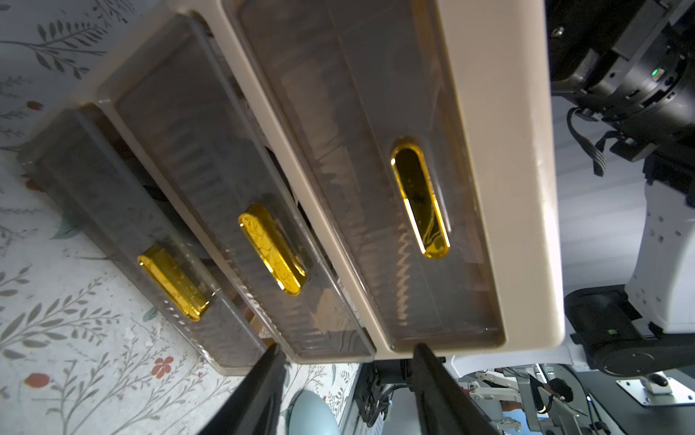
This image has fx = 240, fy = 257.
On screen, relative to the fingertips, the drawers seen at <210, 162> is higher.
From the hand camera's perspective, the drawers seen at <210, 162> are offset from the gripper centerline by 2.3 inches up.
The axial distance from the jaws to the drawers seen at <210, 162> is 1.9 inches.
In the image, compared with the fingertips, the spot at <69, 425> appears lower.
